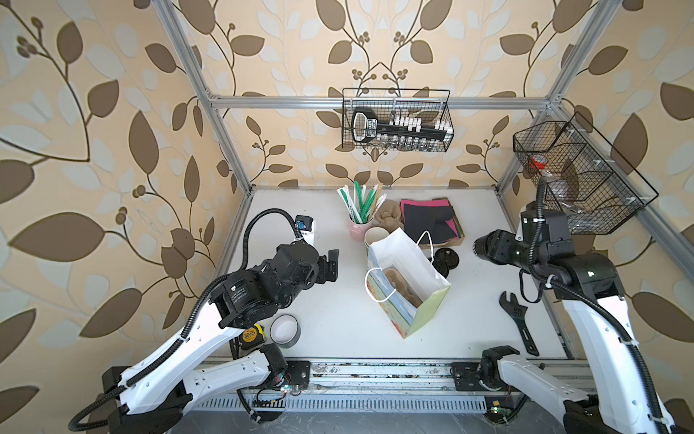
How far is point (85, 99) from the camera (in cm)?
54.1
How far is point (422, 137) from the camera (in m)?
0.873
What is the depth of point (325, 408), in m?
0.711
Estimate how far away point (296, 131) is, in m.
1.040
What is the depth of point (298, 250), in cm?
44.8
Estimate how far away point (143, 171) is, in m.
0.683
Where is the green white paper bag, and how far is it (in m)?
(409, 286), 0.876 m
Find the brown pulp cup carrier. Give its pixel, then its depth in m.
(398, 281), 0.905 m
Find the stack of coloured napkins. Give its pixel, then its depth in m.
(425, 221), 1.019 m
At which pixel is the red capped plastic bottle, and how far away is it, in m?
(538, 161), 0.889 m
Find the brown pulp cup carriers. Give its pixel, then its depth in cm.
(389, 218), 104.8 cm
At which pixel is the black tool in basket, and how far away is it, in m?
(365, 126), 0.857 m
